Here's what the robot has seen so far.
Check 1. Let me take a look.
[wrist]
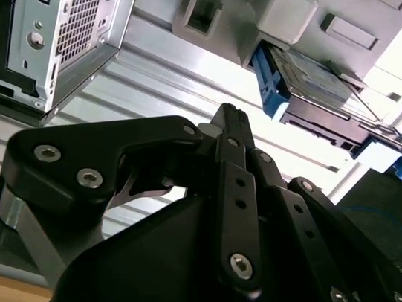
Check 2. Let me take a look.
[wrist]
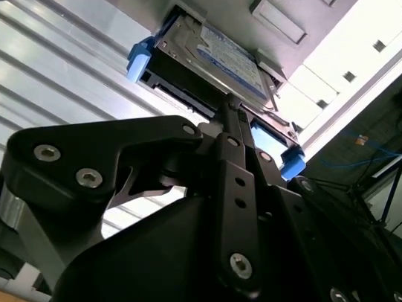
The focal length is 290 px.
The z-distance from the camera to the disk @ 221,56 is 20.7 centimetres.
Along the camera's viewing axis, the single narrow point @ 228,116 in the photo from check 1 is 14.8 centimetres out.
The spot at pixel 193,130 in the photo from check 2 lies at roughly 11.8 centimetres from the camera.
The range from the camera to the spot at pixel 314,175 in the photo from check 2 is 135.6 centimetres.
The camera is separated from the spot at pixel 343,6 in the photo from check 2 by 26.3 centimetres.
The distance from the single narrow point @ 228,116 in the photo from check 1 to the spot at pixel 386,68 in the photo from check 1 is 27.3 centimetres.
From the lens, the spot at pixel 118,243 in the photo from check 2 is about 6.6 centimetres away.
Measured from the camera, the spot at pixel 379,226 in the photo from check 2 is 104.6 centimetres away.
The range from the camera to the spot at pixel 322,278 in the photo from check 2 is 7.0 centimetres.
